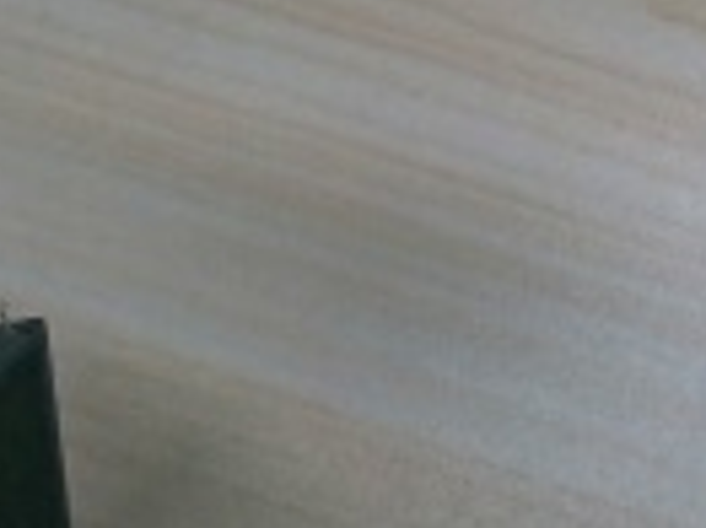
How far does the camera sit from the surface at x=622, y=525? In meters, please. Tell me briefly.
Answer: In camera coordinates, the surface at x=622, y=525 has a depth of 0.10 meters.
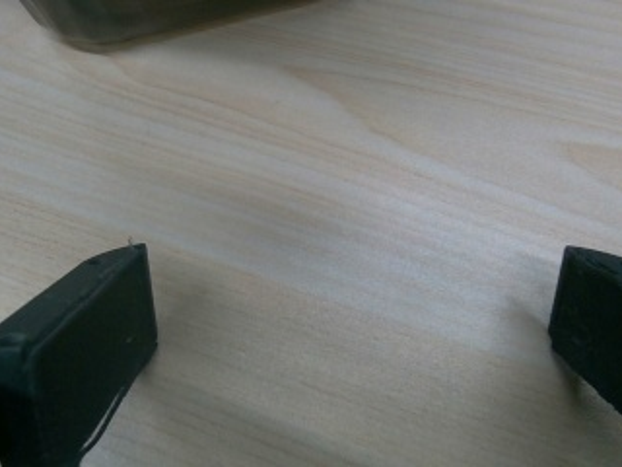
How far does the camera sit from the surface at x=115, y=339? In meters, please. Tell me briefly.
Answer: In camera coordinates, the surface at x=115, y=339 has a depth of 0.07 meters.
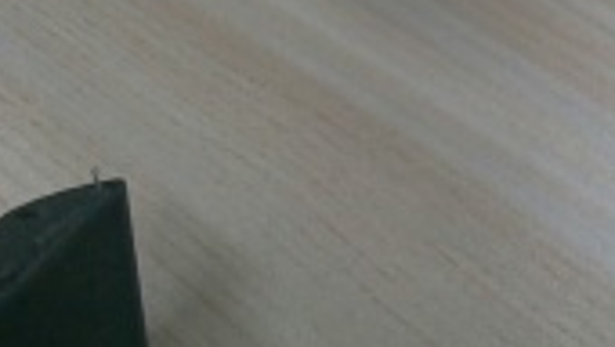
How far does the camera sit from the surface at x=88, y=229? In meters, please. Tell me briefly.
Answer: In camera coordinates, the surface at x=88, y=229 has a depth of 0.08 meters.
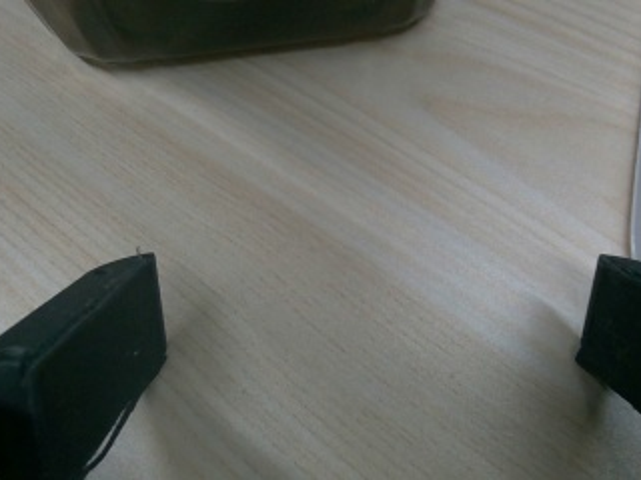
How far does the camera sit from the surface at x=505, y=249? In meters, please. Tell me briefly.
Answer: In camera coordinates, the surface at x=505, y=249 has a depth of 0.11 meters.
